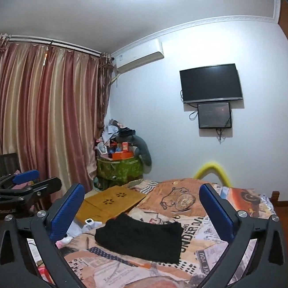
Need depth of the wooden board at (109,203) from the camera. 0.9 m
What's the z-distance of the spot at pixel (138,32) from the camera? 1.6 m
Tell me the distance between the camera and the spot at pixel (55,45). 1.2 m
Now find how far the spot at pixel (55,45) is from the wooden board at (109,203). 2.1 m
